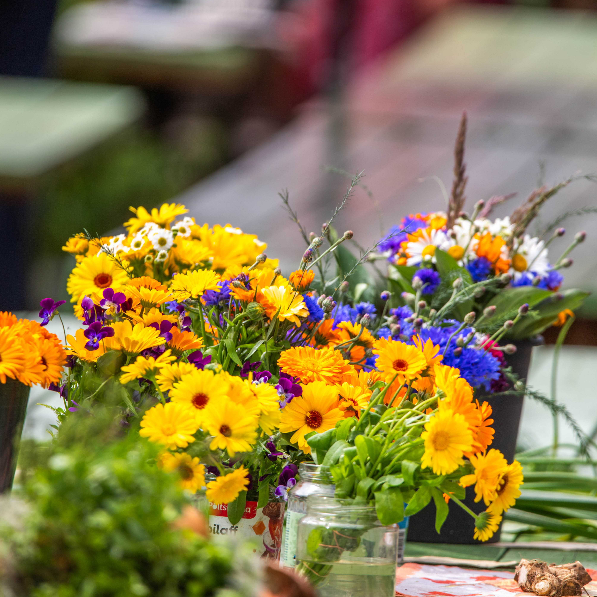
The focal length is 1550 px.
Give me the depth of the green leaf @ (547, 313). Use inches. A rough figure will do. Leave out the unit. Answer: 58
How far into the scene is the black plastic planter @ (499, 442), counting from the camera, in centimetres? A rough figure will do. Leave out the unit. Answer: 150
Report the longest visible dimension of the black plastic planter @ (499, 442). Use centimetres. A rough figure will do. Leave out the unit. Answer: 23
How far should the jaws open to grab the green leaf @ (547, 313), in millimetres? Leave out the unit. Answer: 24
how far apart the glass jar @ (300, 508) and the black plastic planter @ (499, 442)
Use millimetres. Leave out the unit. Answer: 329
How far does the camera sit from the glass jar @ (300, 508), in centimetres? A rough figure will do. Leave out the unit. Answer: 124
